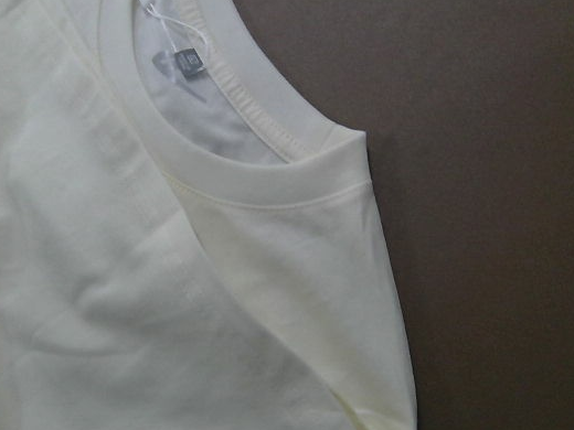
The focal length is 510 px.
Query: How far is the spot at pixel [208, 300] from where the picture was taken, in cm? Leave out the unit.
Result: 21.0
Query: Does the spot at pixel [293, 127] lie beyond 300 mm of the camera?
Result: nope
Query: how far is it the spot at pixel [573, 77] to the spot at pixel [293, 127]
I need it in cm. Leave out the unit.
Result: 11.1
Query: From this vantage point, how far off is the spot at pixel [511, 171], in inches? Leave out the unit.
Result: 7.9
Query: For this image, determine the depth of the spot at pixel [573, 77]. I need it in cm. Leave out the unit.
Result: 20.3
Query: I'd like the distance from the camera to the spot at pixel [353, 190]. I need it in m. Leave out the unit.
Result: 0.208
